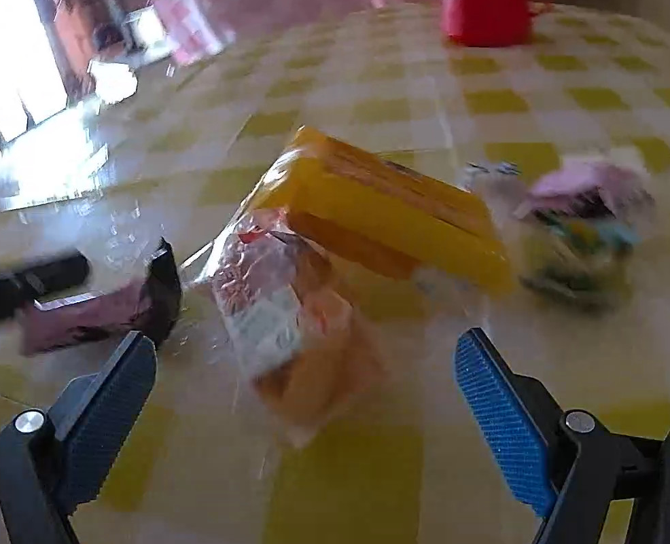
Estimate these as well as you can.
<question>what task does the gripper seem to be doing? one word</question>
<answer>Grasping</answer>
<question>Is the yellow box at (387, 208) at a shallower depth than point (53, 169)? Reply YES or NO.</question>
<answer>YES</answer>
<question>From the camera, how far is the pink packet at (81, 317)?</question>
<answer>0.208 m</answer>
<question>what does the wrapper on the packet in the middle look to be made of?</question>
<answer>clear, shiny plastic</answer>
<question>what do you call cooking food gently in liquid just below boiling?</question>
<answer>simmering</answer>
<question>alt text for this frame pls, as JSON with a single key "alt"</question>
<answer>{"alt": "Open gripper with blue pads facing several wrapped packets on a checked tablecloth"}</answer>
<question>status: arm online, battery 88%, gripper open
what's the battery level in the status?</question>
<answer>88%</answer>
